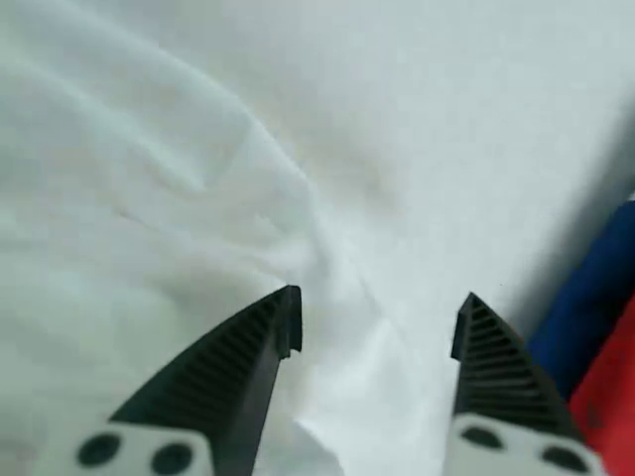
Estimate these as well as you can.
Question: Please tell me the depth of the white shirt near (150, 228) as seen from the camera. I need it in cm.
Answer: About 15.4cm

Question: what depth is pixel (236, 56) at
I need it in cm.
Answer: About 14.6cm

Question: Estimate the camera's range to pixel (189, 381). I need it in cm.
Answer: About 9.3cm

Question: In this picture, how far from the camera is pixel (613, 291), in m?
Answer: About 0.146m

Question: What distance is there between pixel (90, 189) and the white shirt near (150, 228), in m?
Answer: About 0.023m

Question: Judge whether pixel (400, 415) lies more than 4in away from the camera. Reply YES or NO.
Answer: YES

